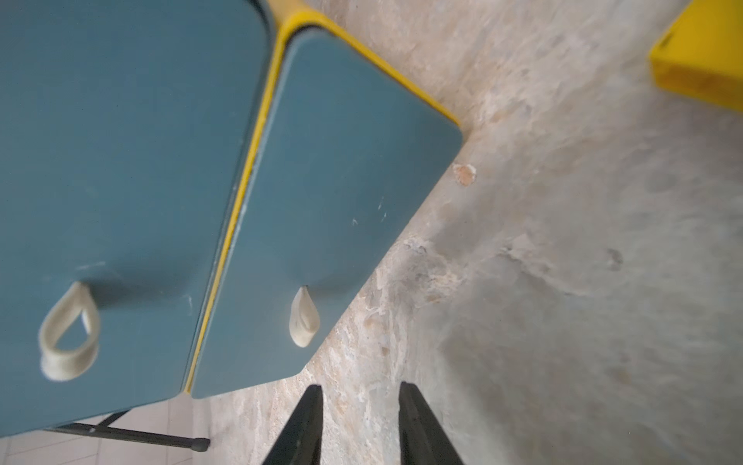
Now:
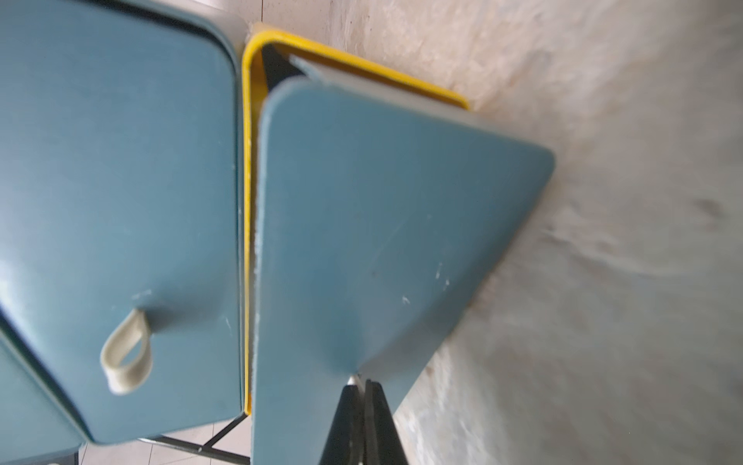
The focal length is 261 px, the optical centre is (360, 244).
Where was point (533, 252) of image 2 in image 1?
[492, 264]
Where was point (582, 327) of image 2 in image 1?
[520, 325]
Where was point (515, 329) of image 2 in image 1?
[468, 322]
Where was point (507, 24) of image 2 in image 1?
[498, 66]
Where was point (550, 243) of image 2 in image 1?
[506, 259]
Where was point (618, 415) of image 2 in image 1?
[535, 387]
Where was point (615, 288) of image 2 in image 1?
[548, 300]
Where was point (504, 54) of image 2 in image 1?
[492, 92]
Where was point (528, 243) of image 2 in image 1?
[489, 256]
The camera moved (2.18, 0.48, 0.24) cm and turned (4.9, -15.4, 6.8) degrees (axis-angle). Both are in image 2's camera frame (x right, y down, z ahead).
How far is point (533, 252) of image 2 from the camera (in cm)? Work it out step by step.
Same point in image 1: (492, 264)
Lens distortion: small
Corrected for the turn = (492, 264) rotated by (-4.9, 15.4, -6.8) degrees = (602, 269)
Shift in x = 602 - 533 = 69 px
Pixels from centre = 602 - 360 = 242 px
Depth = (focal length * move right - pixels from centre * move ahead) / shift = (261 * 2.18 - 242 * 0.24) / 69 = (568.98 - 58.08) / 69 = 510.9 / 69 = 7.4 cm
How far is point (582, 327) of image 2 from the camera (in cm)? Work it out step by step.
Same point in image 1: (520, 325)
Lens distortion: small
Corrected for the turn = (520, 325) rotated by (-4.9, 15.4, -6.8) degrees = (661, 345)
Shift in x = 661 - 582 = 79 px
Pixels from centre = 661 - 360 = 301 px
Depth = (focal length * move right - pixels from centre * move ahead) / shift = (261 * 2.18 - 301 * 0.24) / 79 = (568.98 - 72.24) / 79 = 496.74 / 79 = 6.3 cm
